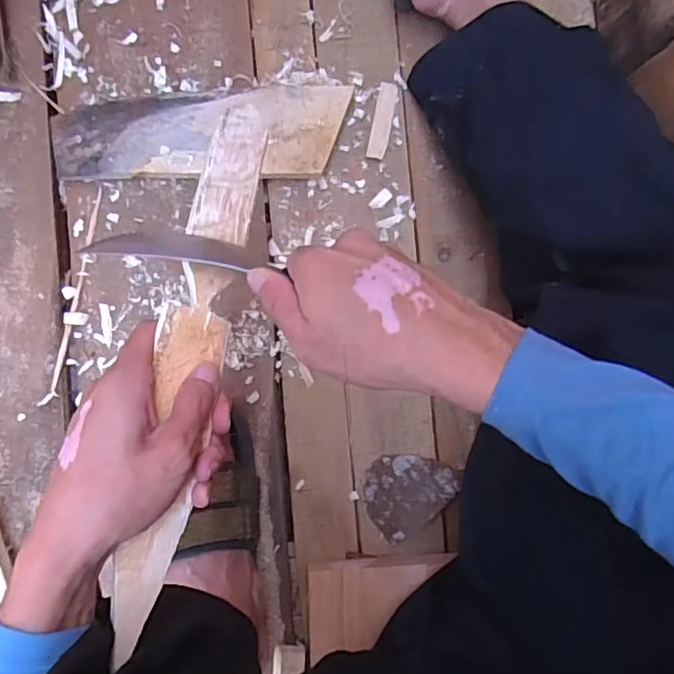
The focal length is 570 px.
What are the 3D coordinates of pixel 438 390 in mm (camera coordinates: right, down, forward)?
(51, 27, 288)

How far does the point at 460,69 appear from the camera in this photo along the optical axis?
1.787ft

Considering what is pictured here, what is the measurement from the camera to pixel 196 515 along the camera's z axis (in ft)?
1.565

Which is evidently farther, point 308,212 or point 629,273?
point 308,212

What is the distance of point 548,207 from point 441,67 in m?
0.188

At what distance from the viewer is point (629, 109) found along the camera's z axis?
0.465m

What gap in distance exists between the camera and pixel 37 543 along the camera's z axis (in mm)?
285

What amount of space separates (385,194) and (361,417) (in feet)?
0.749

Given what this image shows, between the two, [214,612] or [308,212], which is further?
[308,212]

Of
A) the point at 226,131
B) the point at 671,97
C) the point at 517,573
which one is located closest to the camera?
the point at 226,131

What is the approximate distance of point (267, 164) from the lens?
1.838ft

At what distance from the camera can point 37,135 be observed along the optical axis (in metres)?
0.554

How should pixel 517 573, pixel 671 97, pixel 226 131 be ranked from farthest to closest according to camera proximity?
pixel 671 97, pixel 517 573, pixel 226 131

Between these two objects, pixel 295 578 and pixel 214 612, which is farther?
pixel 295 578

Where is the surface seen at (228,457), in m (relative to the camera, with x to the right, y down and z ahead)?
(-0.099, 0.110, 0.522)

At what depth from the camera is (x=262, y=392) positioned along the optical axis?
565mm

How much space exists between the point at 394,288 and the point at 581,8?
525mm

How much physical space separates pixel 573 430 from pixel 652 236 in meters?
0.215

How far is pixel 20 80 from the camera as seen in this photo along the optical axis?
550 mm

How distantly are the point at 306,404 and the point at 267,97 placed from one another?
0.303m

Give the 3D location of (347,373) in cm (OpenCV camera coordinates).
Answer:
(0.5, 1.9, 30.1)

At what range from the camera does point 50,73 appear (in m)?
0.559

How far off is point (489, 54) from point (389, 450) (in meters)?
0.392
